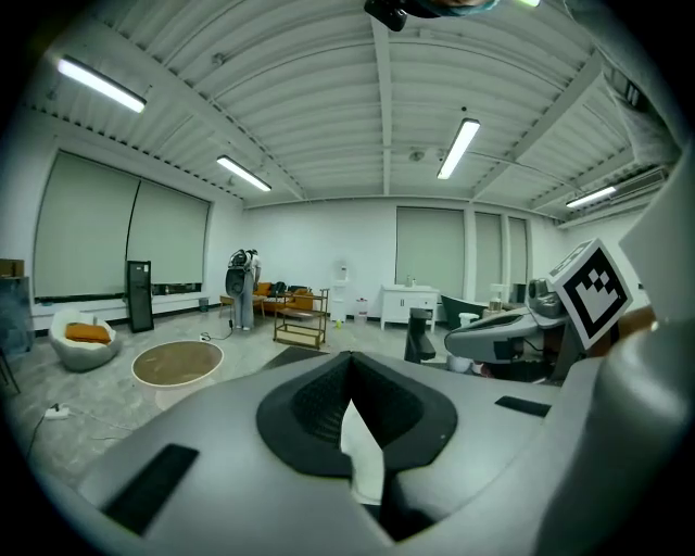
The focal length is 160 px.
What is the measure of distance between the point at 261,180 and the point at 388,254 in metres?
2.870

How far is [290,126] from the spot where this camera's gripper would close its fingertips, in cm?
264.7

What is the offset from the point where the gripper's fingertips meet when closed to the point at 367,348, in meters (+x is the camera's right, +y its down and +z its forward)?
(0.256, 1.018, 2.086)

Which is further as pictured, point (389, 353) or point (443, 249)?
point (443, 249)

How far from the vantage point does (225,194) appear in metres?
3.410

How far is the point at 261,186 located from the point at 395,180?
8.529 feet

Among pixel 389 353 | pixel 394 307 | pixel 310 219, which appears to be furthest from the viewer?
pixel 310 219

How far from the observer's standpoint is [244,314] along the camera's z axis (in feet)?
7.932

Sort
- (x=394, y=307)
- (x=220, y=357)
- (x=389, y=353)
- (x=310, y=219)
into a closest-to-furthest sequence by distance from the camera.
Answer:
(x=220, y=357)
(x=389, y=353)
(x=394, y=307)
(x=310, y=219)

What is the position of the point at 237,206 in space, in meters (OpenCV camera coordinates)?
(-3.087, -1.821, 3.858)

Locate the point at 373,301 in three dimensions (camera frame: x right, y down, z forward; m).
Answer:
(0.519, 0.621, 3.482)

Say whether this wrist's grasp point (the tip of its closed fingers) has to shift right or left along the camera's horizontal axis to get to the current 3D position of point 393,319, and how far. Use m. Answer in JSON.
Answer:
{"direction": "right", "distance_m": 0.841}

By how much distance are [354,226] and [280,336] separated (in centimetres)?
264.4

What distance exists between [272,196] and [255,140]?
2074 mm

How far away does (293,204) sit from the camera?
12.730ft

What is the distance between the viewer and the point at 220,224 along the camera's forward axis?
345.4 cm

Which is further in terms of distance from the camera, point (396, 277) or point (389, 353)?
point (396, 277)

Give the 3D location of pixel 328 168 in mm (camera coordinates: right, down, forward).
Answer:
(-378, -1923, 2736)

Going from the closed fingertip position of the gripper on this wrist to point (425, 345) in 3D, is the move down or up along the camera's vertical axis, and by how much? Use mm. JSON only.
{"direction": "down", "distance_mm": 108}

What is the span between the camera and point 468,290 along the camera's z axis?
10.092ft

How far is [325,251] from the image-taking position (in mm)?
3695

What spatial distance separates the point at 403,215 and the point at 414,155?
1741 mm

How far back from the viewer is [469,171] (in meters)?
2.248

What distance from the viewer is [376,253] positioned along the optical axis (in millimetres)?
3487

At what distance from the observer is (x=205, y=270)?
10.522 feet

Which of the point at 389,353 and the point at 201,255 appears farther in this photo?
the point at 201,255

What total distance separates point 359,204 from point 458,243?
2.387 meters
